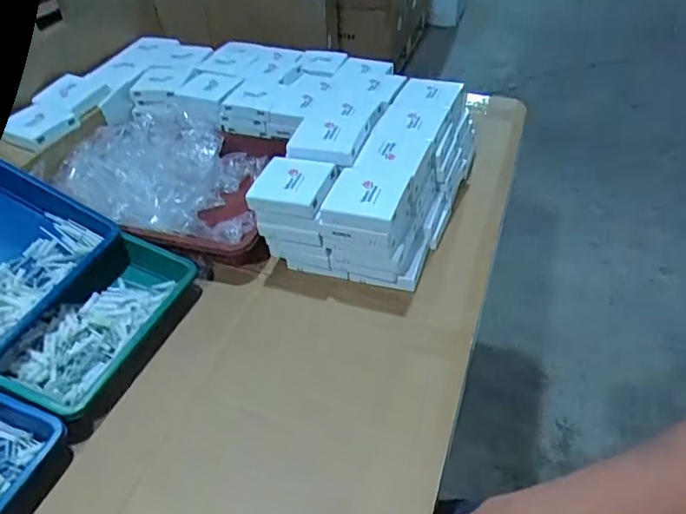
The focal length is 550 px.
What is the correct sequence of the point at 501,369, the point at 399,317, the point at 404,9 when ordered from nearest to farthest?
the point at 399,317 < the point at 501,369 < the point at 404,9

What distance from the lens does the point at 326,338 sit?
65.5 centimetres

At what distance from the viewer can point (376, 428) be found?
1.904 ft

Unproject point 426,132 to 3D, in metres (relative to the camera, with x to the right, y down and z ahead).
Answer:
(0.110, -0.164, 0.728)

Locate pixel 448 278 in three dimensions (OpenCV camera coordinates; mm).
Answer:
(135, 27, 710)

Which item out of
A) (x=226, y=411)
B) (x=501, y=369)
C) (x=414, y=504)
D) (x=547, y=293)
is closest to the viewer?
(x=414, y=504)

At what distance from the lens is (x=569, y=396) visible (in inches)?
56.76

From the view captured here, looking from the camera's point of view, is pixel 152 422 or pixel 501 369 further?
pixel 501 369

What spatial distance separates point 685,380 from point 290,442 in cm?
134.9

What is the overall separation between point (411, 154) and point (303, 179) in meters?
0.141

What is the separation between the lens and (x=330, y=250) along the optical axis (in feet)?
2.224

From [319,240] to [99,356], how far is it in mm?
284

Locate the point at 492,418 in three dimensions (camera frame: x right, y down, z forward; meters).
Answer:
(0.362, 0.390, 1.340)

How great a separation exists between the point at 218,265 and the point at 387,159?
263mm

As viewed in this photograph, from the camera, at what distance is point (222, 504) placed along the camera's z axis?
55.0cm

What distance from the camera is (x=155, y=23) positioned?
45.00 inches

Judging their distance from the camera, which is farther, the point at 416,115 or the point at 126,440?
the point at 416,115

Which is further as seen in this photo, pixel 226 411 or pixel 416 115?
pixel 416 115

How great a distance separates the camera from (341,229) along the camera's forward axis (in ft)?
2.100

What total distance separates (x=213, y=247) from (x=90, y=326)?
17.4 cm

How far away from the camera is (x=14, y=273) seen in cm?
64.9

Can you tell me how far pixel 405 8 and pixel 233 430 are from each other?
1.889m

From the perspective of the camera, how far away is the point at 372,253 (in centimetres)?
65.6
